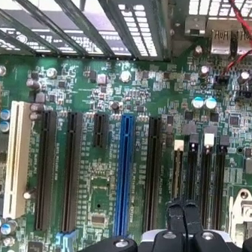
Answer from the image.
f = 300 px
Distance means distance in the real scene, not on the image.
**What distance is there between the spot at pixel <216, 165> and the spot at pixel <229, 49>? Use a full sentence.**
Between the spot at pixel <216, 165> and the spot at pixel <229, 49>, the distance is 3.2 in.

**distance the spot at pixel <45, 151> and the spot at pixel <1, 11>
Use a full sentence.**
Between the spot at pixel <45, 151> and the spot at pixel <1, 11>, the distance is 4.1 in.

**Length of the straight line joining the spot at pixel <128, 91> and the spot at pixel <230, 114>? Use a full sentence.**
The spot at pixel <230, 114> lies at a distance from the spot at pixel <128, 91> of about 3.1 in.

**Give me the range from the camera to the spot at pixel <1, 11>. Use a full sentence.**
The depth of the spot at pixel <1, 11> is 6.1 in.

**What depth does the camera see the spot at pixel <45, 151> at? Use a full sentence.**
The distance between the lens and the spot at pixel <45, 151> is 8.9 in.

